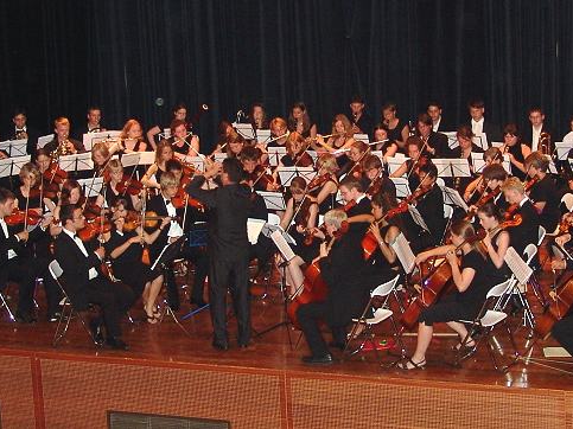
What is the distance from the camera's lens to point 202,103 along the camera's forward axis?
55.8 ft

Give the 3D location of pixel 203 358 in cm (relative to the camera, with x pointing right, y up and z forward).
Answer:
(-62, -108, 1051)

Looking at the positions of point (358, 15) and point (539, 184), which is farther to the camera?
point (358, 15)

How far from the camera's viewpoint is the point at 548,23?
15003mm

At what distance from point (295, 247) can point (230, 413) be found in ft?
5.84

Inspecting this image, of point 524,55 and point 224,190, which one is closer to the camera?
point 224,190

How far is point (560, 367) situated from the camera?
10.00m

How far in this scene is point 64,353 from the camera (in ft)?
34.8

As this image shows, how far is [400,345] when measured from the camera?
1051cm

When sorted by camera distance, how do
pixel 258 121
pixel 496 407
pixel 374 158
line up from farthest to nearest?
pixel 258 121 → pixel 374 158 → pixel 496 407

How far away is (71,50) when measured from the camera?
16790 mm

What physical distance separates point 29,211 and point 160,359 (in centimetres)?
202

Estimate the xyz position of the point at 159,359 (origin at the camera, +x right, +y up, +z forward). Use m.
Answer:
(-0.95, -1.09, 10.47)

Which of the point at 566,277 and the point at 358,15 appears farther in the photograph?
the point at 358,15

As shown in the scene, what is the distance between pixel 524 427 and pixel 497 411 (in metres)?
0.21

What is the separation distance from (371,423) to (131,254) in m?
2.39

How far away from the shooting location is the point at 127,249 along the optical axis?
35.8 ft

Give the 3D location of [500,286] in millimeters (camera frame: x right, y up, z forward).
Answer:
(1486, -500, 9700)

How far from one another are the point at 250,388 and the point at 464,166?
3201 millimetres

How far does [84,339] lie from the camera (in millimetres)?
11028

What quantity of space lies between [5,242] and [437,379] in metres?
3.77

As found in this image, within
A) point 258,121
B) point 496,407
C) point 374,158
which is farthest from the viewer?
point 258,121

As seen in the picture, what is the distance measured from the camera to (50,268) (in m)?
10.5
